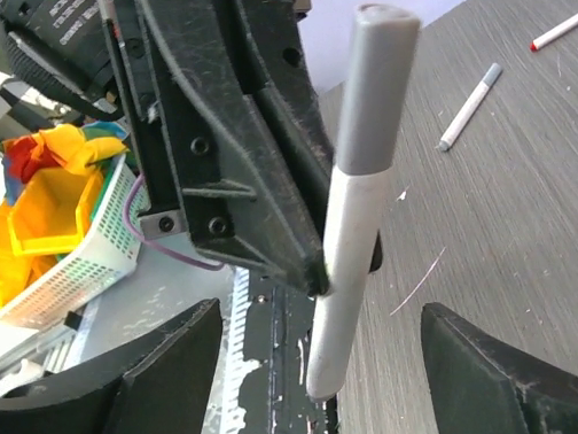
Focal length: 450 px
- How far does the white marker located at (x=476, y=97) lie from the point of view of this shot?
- It's roughly 495 mm from the lens.
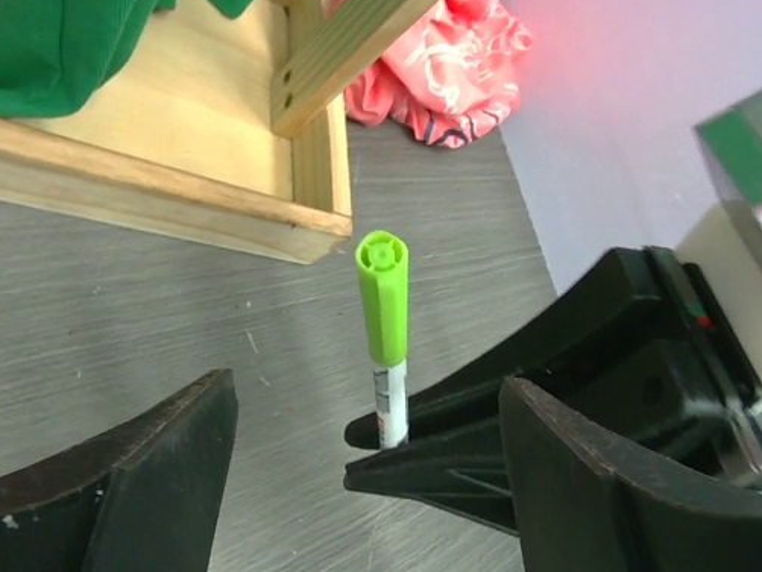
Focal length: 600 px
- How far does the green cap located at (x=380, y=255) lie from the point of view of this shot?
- It's roughly 139 mm from the lens.
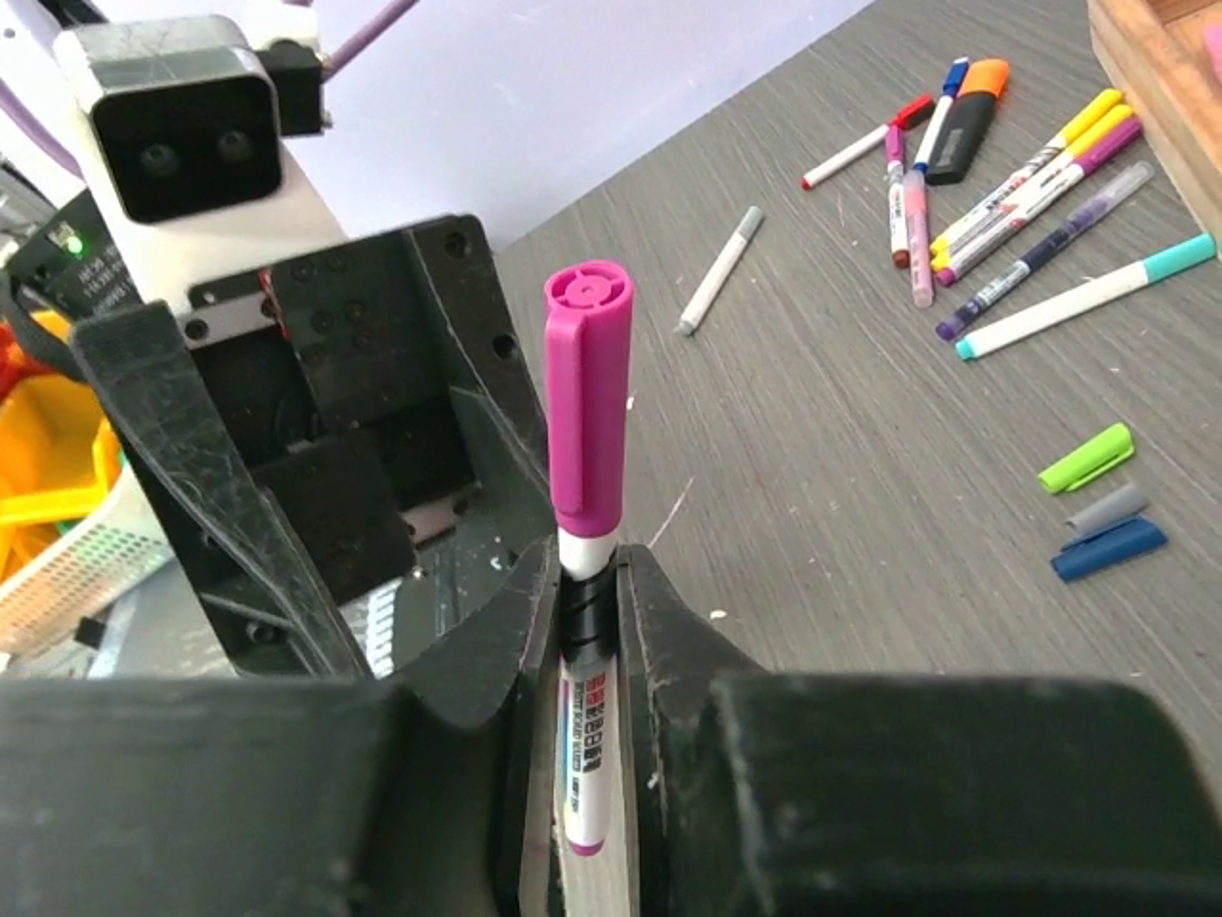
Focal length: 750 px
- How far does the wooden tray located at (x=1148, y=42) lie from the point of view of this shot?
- It's roughly 401 mm from the lens.
